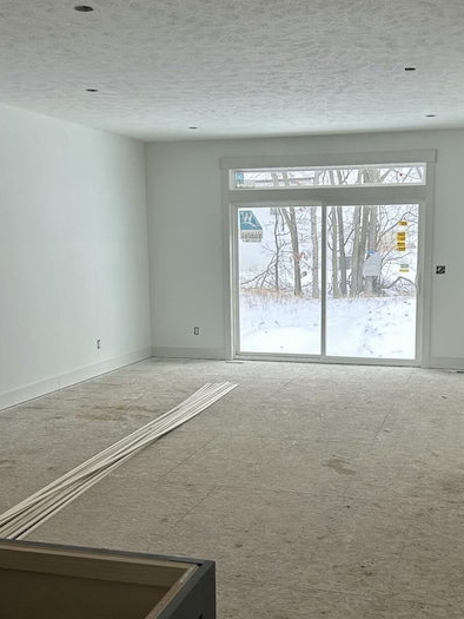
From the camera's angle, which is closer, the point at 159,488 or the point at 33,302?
the point at 159,488

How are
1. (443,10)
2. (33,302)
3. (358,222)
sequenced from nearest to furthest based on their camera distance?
(443,10) → (33,302) → (358,222)

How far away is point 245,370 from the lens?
8366 millimetres

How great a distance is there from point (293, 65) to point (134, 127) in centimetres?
330

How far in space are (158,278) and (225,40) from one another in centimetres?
519

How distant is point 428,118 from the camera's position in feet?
24.1

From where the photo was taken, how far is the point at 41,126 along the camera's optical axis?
7.09 meters

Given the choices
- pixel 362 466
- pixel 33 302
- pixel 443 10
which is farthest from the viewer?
pixel 33 302

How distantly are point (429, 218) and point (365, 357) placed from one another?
1.82 metres

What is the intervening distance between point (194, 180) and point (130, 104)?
254 centimetres

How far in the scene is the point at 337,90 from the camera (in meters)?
5.92

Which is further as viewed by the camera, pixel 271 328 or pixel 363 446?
pixel 271 328

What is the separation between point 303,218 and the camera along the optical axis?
879 centimetres

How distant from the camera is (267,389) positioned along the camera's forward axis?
24.0 feet

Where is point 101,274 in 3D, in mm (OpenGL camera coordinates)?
(-1477, 399, -8216)

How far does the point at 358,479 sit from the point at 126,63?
10.5 feet

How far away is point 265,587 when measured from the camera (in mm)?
3144

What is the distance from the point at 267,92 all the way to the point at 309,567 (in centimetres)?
403

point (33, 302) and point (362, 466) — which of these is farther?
point (33, 302)

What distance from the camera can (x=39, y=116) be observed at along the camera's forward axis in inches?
278

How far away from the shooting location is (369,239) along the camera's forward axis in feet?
28.0

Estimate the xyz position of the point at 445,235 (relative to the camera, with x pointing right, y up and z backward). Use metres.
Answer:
(2.46, 0.85, -8.14)

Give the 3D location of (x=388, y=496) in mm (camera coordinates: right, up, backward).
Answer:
(929, -1114, -4185)
